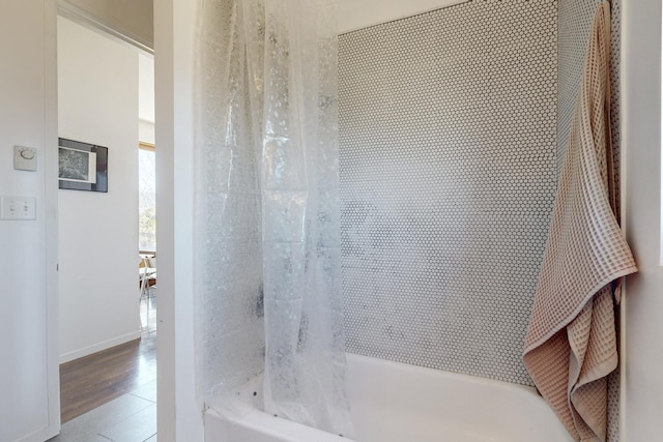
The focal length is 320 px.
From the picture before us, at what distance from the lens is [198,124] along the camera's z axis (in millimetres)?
1142

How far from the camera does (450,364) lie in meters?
1.33

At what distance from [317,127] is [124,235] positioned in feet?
8.50

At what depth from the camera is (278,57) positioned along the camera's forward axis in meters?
1.12

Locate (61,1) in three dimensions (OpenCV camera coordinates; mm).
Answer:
(-1394, -1134, 1676)

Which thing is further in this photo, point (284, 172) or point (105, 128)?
point (105, 128)

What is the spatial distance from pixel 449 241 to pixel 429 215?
5.2 inches

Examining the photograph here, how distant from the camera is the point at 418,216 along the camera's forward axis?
4.52 ft

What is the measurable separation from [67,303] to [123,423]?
4.17ft

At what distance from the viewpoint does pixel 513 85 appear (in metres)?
1.22

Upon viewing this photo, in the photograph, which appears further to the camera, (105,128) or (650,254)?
(105,128)

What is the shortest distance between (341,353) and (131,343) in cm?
257

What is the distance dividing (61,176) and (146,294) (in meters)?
2.34

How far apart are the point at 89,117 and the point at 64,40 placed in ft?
1.82

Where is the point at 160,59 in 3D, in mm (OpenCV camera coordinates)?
(-577, -544, 1093)

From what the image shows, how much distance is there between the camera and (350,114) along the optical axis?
152cm

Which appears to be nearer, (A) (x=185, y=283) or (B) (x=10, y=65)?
(A) (x=185, y=283)

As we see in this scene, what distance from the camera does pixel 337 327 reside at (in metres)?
1.13

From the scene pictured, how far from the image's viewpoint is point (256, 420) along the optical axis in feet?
3.47

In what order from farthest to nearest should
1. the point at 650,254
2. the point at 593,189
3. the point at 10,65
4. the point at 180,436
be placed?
1. the point at 10,65
2. the point at 180,436
3. the point at 593,189
4. the point at 650,254

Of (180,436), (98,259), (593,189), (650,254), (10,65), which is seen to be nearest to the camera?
(650,254)

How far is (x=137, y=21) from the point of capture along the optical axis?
2066 millimetres

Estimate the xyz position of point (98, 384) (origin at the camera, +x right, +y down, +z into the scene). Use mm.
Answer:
(-1520, 1070, 2121)
